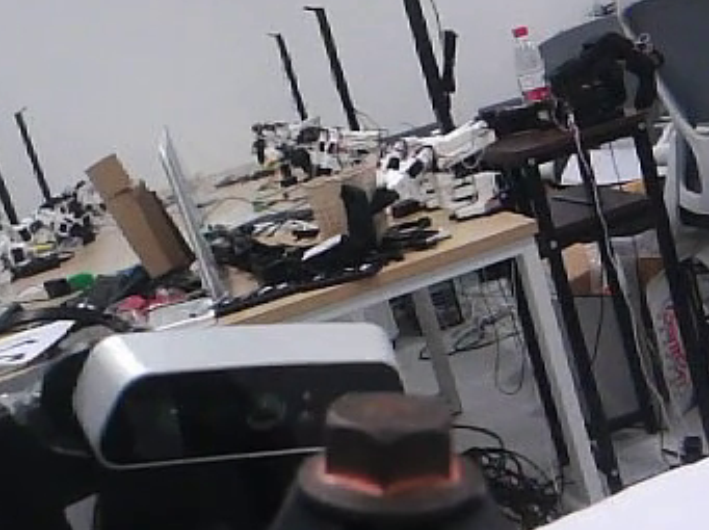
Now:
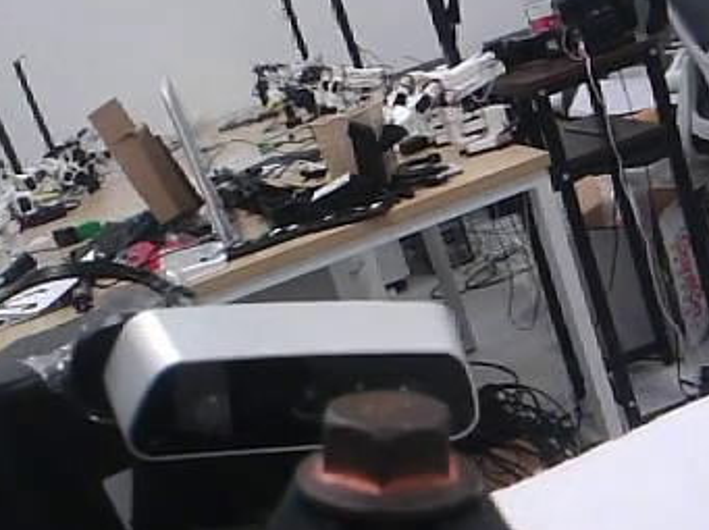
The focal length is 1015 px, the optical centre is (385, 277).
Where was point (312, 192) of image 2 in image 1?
[303, 251]
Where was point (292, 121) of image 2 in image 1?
[287, 180]
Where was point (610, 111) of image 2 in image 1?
[598, 181]
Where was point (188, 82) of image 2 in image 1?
[186, 138]
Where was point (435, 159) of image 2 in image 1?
[425, 222]
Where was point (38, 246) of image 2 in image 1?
[29, 296]
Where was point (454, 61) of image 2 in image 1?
[447, 128]
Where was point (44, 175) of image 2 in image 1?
[40, 226]
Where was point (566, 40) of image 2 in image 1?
[557, 112]
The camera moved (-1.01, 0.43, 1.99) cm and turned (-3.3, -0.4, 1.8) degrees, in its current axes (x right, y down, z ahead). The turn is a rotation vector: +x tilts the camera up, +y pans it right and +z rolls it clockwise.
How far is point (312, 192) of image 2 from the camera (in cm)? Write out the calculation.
Same point in image 1: (303, 251)
Lens distortion: small
Corrected for the turn = (303, 251) rotated by (3.3, 0.4, -1.8) degrees = (308, 195)
Parallax in x = 308 − 312 = -4 px, too small to triangulate
Depth ≈ 197.8 cm
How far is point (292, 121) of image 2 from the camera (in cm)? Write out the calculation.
Same point in image 1: (287, 180)
Lens distortion: small
Corrected for the turn = (287, 180) rotated by (3.3, 0.4, -1.8) degrees = (290, 124)
Parallax in y = 124 − 121 = 3 px, too small to triangulate
Depth ≈ 361.7 cm
